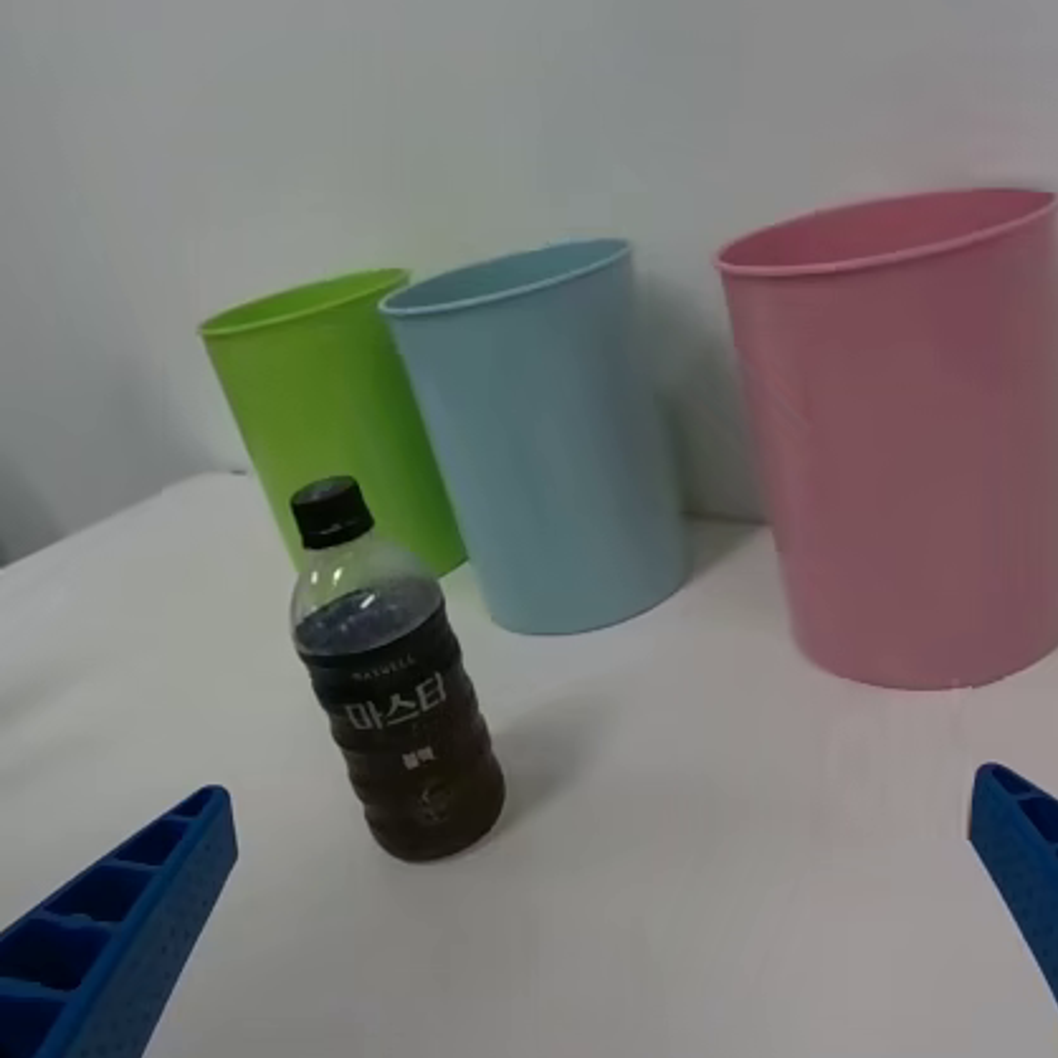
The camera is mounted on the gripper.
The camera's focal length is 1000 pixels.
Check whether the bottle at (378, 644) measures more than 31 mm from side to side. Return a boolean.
True
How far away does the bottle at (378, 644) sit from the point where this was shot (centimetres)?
41.9 cm.
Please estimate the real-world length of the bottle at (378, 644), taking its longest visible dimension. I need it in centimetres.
18.2 cm.
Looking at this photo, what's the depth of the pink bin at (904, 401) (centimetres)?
44.0 cm.
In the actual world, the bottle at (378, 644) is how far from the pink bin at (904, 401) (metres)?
0.252 m.
